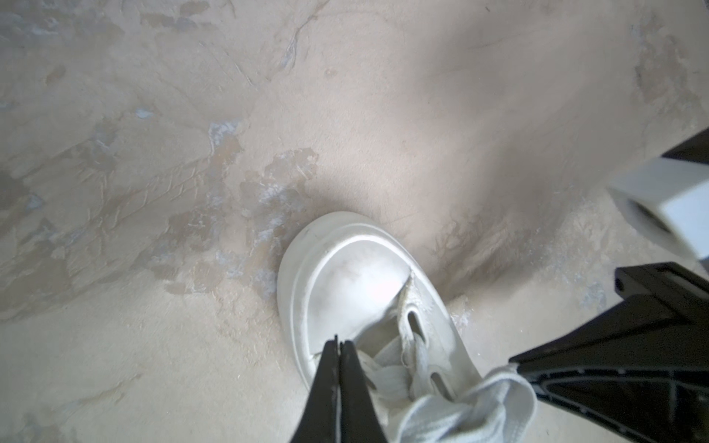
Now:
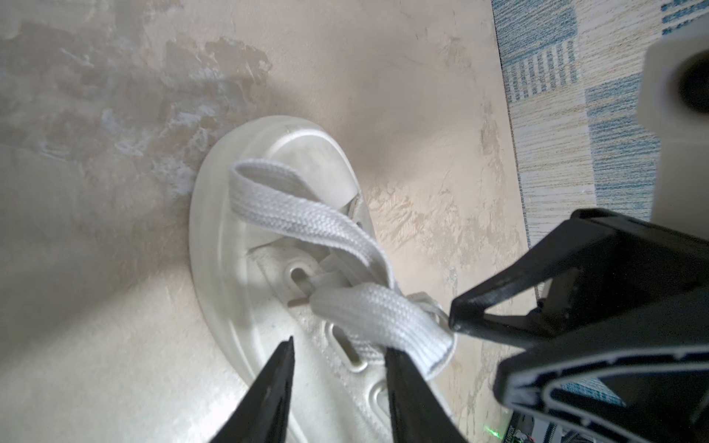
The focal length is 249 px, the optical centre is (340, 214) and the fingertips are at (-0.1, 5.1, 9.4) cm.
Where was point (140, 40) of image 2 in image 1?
[224, 193]
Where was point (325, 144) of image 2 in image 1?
[364, 246]
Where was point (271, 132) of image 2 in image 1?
[312, 257]
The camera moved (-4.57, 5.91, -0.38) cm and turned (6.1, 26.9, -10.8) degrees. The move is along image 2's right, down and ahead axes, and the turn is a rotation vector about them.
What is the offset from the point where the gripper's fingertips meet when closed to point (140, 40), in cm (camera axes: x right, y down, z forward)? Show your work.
Match in image 1: (224, 193)
Lens distortion: small
With the camera's turn undone = (224, 193) rotated by (-6.1, -26.9, 10.8) degrees = (34, 171)
Parallax in y = 171 - 40 = 131 px
Pixels from centre = 171 - 214 = -43 px
Depth = (focal length * move down - pixels from centre * move ahead) / parallax = (249 * 5.91 - (-43) * (-0.38)) / 131 = (1471.59 - 16.34) / 131 = 1455.25 / 131 = 11.1 cm
Right of the camera ≈ -8.9 cm
Down from the camera ≈ -7.3 cm
From the fingertips = (right, down, depth) - fingertips = (-8.9, -7.3, 11.1) - (-0.1, 5.1, 9.4) = (-8.8, -12.4, 1.7) cm
Between the fingers? no
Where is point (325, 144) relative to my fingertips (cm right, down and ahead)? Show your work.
Match in image 1: (364, 246)
Lens distortion: small
With the camera's turn undone = (364, 246) rotated by (-6.1, -26.9, 10.8) degrees = (232, 270)
Parallax in y = 270 - 144 = 126 px
Pixels from centre = 270 - 214 = 56 px
Depth = (focal length * move down - pixels from centre * move ahead) / parallax = (249 * 5.91 - 56 * (-0.38)) / 126 = (1471.59 - (-21.28)) / 126 = 1492.87 / 126 = 11.8 cm
Right of the camera ≈ -0.7 cm
Down from the camera ≈ -3.1 cm
From the fingertips = (right, down, depth) - fingertips = (-0.7, -3.1, 11.8) - (-0.1, 5.1, 9.4) = (-0.6, -8.2, 2.4) cm
Between the fingers? no
